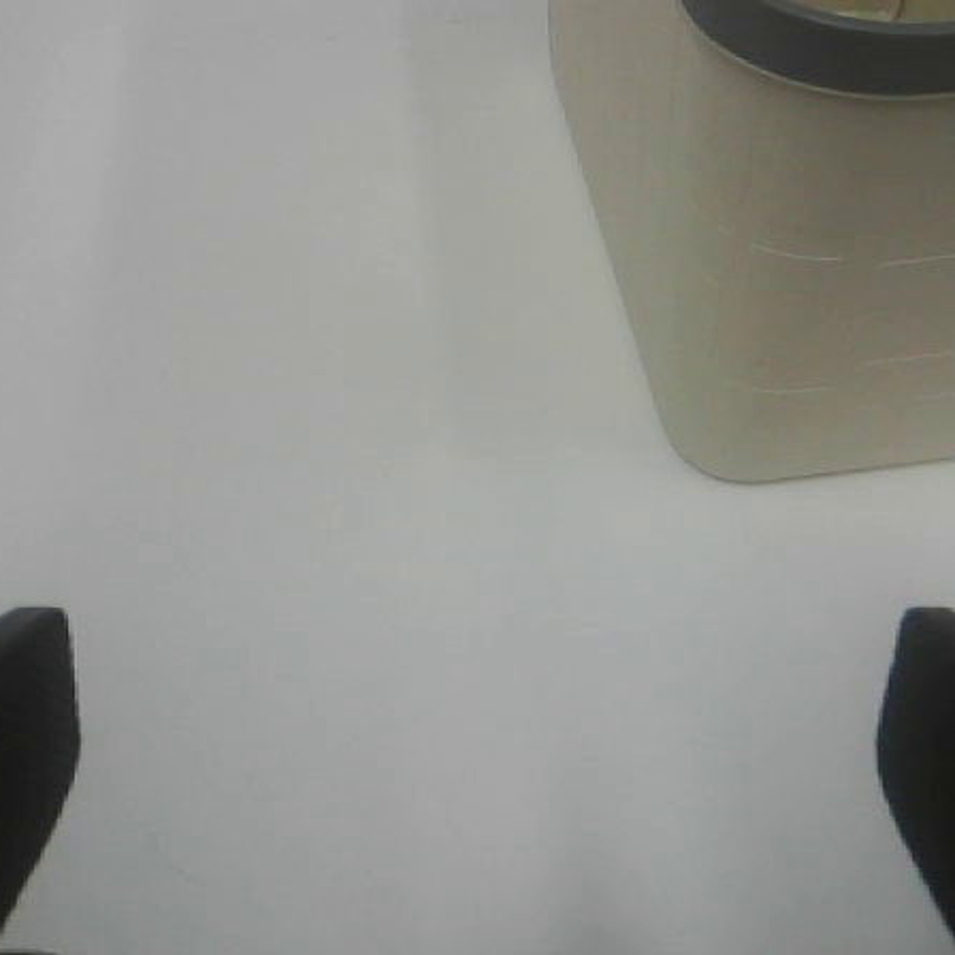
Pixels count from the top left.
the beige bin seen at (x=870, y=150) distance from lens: 27.9 cm.
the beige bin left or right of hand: Right.
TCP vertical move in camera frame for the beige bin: Up.
